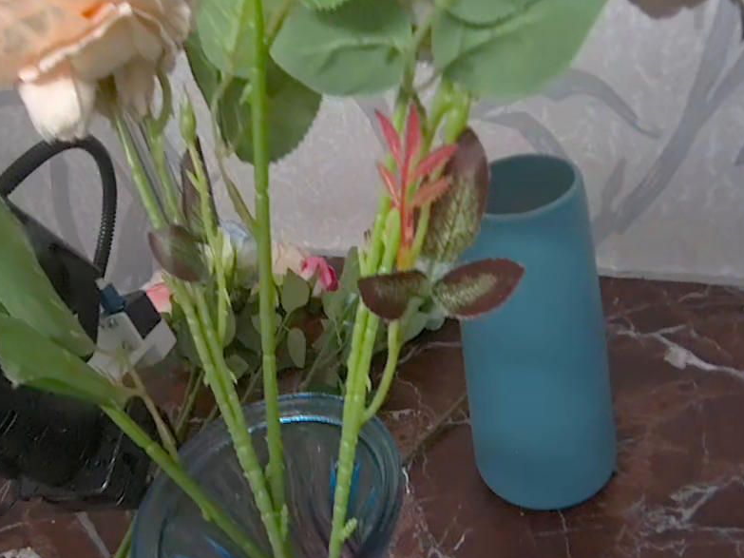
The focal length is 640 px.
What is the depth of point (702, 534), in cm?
41.2
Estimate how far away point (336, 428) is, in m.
0.257
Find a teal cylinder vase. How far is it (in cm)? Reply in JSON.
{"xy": [533, 338], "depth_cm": 37.3}
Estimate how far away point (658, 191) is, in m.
0.606
